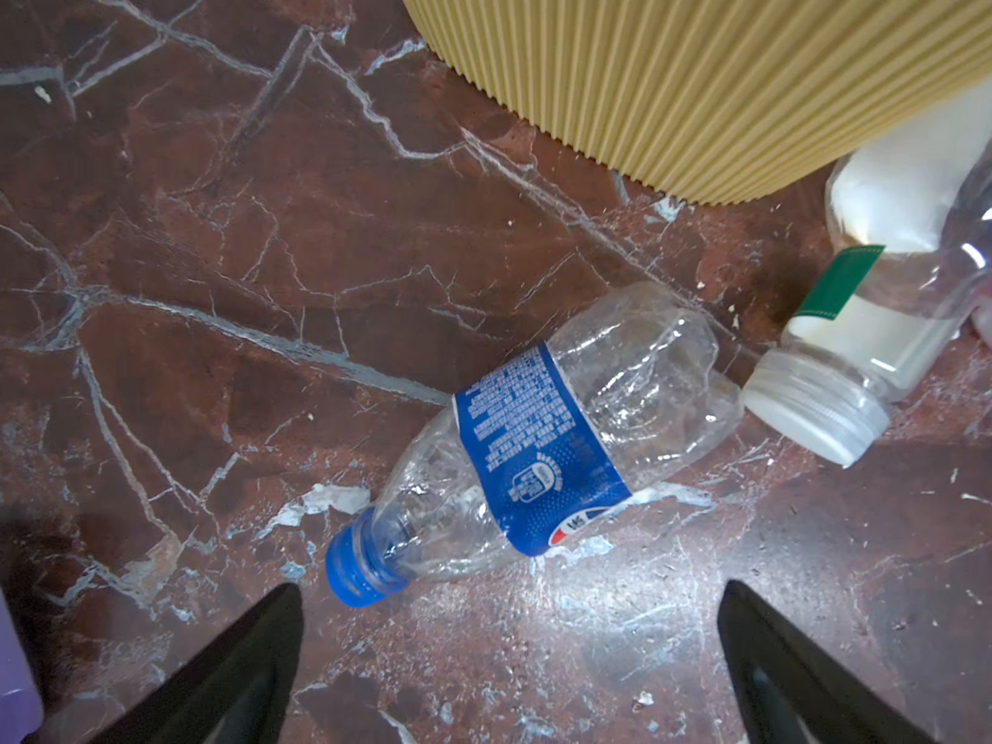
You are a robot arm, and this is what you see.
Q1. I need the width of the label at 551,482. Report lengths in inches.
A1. 1.6 inches.

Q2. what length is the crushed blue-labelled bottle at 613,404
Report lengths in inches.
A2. 6.1 inches.

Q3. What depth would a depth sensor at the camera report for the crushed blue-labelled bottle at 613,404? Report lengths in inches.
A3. 5.1 inches.

